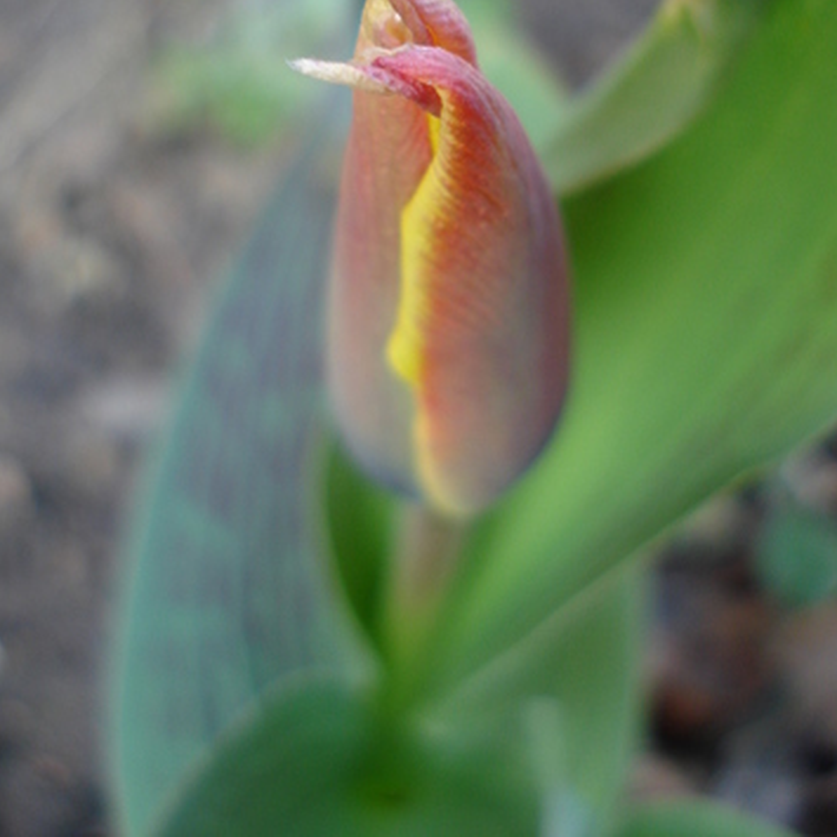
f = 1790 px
What width must the gripper clear to close on the green stem at (418, 576)? The green stem at (418, 576) has a width of 6 mm.
Of the tulip bud at (442, 258) and the green stem at (418, 576), which sits deeper in the scene? Of the tulip bud at (442, 258) and the green stem at (418, 576), the one sitting further away is the green stem.
